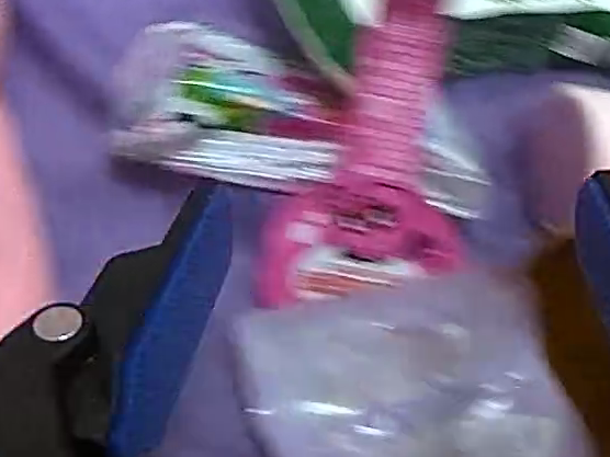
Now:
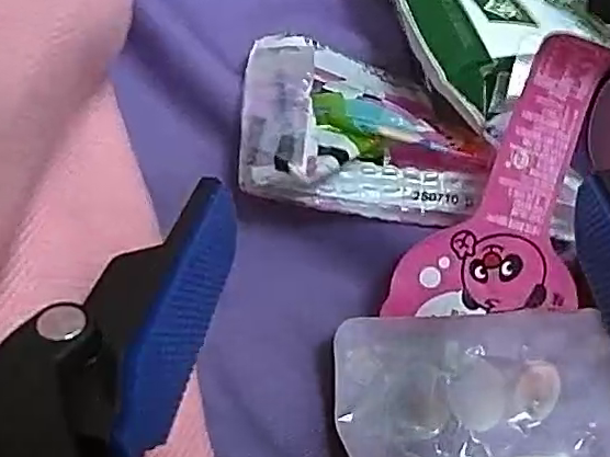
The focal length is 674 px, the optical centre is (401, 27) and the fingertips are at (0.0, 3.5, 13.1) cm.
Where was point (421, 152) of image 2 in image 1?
[297, 123]
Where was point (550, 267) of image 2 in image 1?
[425, 213]
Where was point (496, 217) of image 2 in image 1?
[362, 168]
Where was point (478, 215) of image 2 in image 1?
[344, 168]
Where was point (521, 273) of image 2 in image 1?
[396, 221]
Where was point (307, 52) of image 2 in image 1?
[179, 35]
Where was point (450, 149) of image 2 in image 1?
[325, 118]
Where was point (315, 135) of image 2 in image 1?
[173, 107]
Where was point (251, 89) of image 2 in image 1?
[125, 71]
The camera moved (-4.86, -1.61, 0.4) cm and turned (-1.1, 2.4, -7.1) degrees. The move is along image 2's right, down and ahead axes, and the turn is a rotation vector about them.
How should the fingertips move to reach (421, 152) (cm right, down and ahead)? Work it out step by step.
In image 1: (297, 123)
Lens distortion: small
With the camera's turn undone = (297, 123) rotated by (1.1, -2.4, 7.1) degrees = (258, 95)
Parallax in x = 258 - 421 = -163 px
Pixels from centre = 258 - 401 = -143 px
Depth = (focal length × move right - pixels from centre × move ahead) / parallax = (674 × (-4.86) - (-143) × 0.4) / (-163) = (-3275.64 - (-57.2)) / (-163) = -3218.44 / (-163) = 19.7 cm
Right of the camera = (x - centre x) × depth / focal length = (421 - 401) × 19.7 / 674 = 0.6 cm
Down from the camera = (y - centre y) × depth / focal length = (152 - 27) × 19.7 / 674 = 3.7 cm
From the fingertips = (right, down, depth) - fingertips = (0.6, 3.7, 19.7) - (0.0, 3.5, 13.1) = (0.6, 0.2, 6.6) cm
Between the fingers? no
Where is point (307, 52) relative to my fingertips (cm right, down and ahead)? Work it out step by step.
In image 1: (179, 35)
Lens distortion: small
With the camera's turn undone = (179, 35) rotated by (1.1, -2.4, 7.1) degrees = (149, -8)
Parallax in x = 149 - 307 = -158 px
Pixels from centre = 149 - 401 = -252 px
Depth = (focal length × move right - pixels from centre × move ahead) / parallax = (674 × (-4.86) - (-252) × 0.4) / (-158) = (-3275.64 - (-100.8)) / (-158) = -3174.84 / (-158) = 20.1 cm
Right of the camera = (x - centre x) × depth / focal length = (307 - 401) × 20.1 / 674 = -2.8 cm
Down from the camera = (y - centre y) × depth / focal length = (52 - 27) × 20.1 / 674 = 0.7 cm
From the fingertips = (right, down, depth) - fingertips = (-2.8, 0.7, 20.1) - (0.0, 3.5, 13.1) = (-2.8, -2.8, 7.0) cm
Between the fingers? no
